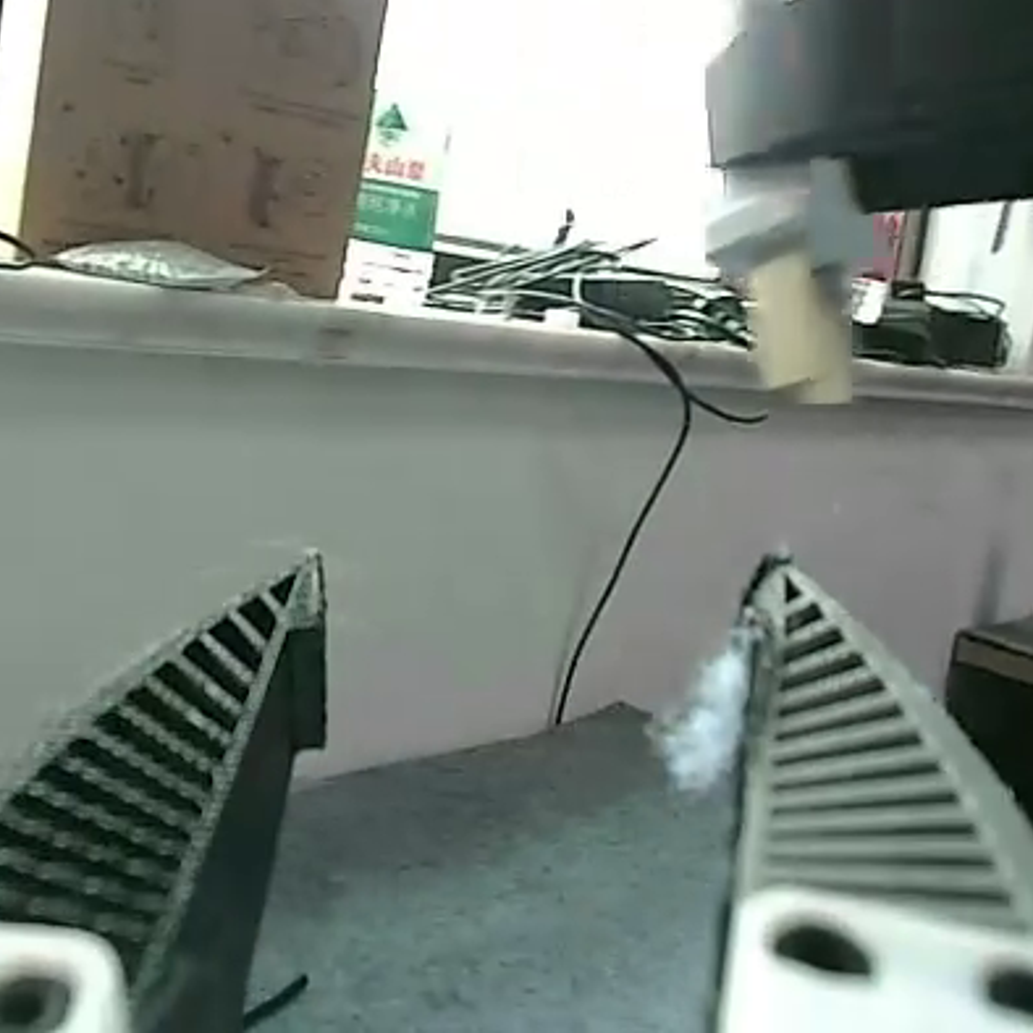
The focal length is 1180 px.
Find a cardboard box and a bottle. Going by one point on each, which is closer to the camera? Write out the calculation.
Cardboard box: pixel (179, 77), depth ≈ 57.9 cm
Bottle: pixel (407, 142), depth ≈ 73.5 cm
Comparison: 57.9 < 73.5
Answer: cardboard box
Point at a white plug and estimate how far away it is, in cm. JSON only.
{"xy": [777, 247], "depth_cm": 12.9}
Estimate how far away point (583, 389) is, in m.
0.76
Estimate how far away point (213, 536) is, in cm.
59.0
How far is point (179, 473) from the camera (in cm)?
57.1
